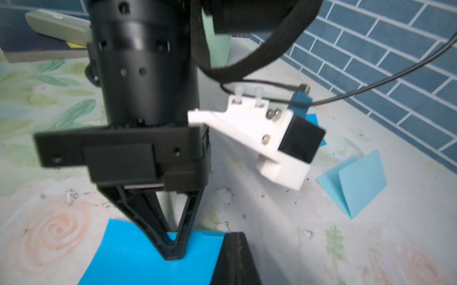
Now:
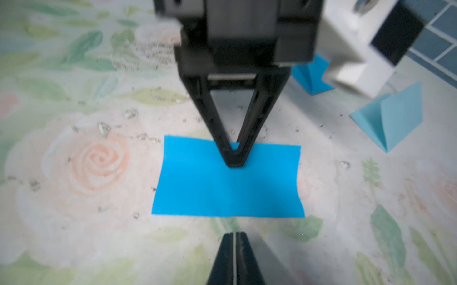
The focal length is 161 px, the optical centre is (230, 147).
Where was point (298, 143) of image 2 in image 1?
[263, 210]
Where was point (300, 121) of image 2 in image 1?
[266, 185]
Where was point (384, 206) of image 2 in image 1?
[347, 283]
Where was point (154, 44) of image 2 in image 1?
hidden
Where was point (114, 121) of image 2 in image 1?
[84, 188]
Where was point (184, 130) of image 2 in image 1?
hidden
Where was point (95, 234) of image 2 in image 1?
out of view
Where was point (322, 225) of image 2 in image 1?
out of view
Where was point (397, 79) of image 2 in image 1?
[363, 142]
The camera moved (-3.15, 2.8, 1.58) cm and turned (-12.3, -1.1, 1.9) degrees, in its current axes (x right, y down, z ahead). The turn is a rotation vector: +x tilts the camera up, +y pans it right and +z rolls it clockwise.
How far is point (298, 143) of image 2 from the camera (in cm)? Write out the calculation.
Same point in image 1: (263, 210)
Lens distortion: small
Corrected for the turn = (263, 210) rotated by (12.3, 1.1, -1.9) degrees = (266, 172)
Disparity in x = 266 - 298 = -32 px
Pixels from centre = 266 - 230 = 36 px
Depth = (focal length * move right - pixels from centre * move ahead) / disparity = (161 * (-3.15) - 36 * 1.58) / (-32) = (-507.15 - 56.88) / (-32) = -564.03 / (-32) = 17.6 cm
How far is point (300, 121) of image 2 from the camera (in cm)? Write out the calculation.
Same point in image 1: (266, 185)
Lens distortion: small
Corrected for the turn = (266, 185) rotated by (12.3, 1.1, -1.9) degrees = (269, 149)
Disparity in x = 269 - 300 = -31 px
Pixels from centre = 269 - 230 = 39 px
Depth = (focal length * move right - pixels from centre * move ahead) / disparity = (161 * (-3.15) - 39 * 1.58) / (-31) = (-507.15 - 61.62) / (-31) = -568.77 / (-31) = 18.3 cm
